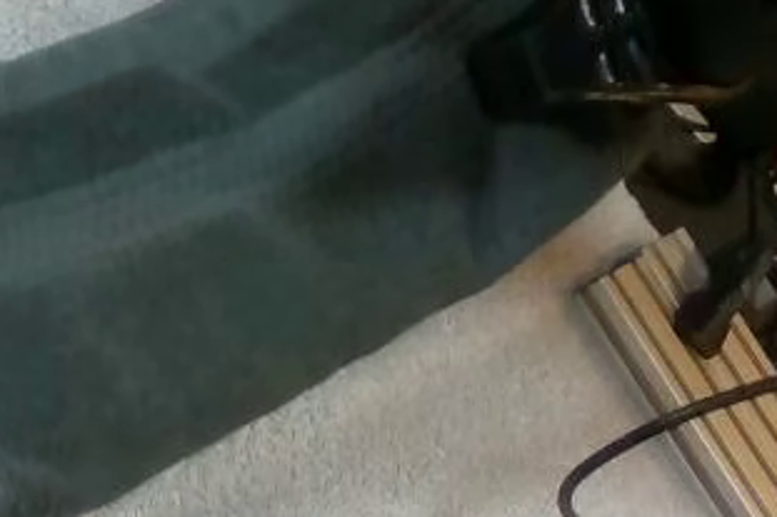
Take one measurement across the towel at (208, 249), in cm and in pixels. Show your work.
Actual size ≈ 14.8 cm
Endpoints: (122, 21), (269, 411)
Size in pixels = √((269 - 122)² + (411 - 21)²) = 417 px
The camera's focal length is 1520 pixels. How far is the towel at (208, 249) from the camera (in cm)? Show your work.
Depth = focal length · actual size / size in pixels = 1520 · 14.8 / 417 = 53.9 cm
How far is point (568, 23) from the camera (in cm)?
46.4
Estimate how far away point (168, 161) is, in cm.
52.1
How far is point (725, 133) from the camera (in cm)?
121.9
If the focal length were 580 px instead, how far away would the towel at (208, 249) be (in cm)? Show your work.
Depth = focal length · actual size / size in pixels = 580 · 14.8 / 417 = 20.6 cm
